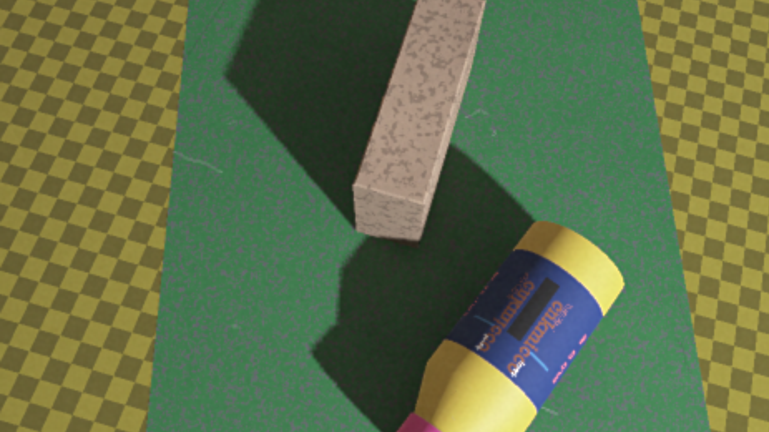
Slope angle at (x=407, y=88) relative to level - 0°
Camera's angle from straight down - 19°
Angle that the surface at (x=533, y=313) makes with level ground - 2°
